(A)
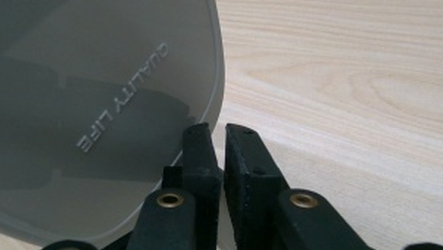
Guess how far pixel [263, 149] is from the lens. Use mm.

91

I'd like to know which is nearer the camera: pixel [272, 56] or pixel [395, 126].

pixel [395, 126]

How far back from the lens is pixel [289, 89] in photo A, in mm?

246

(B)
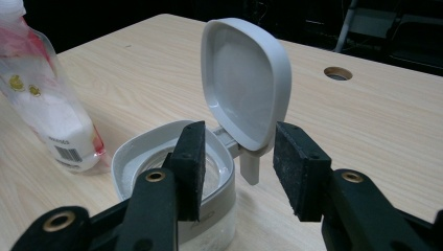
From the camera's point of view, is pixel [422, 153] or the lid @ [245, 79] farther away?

pixel [422, 153]

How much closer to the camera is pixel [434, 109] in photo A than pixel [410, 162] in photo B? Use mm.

57

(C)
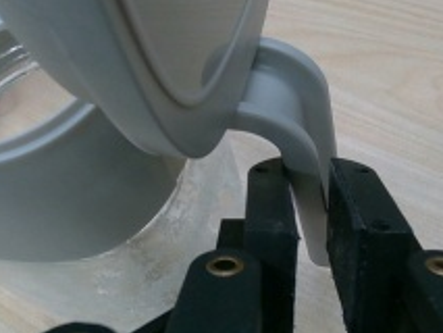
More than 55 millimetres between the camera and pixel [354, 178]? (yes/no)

yes

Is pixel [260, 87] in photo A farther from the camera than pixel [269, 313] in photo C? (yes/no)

yes

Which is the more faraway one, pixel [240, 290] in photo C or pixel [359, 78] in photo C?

pixel [359, 78] in photo C

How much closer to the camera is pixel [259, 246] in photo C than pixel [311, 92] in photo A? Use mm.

165

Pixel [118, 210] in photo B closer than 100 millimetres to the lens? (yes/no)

yes

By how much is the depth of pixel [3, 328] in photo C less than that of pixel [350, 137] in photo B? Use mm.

127

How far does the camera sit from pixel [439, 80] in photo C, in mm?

202

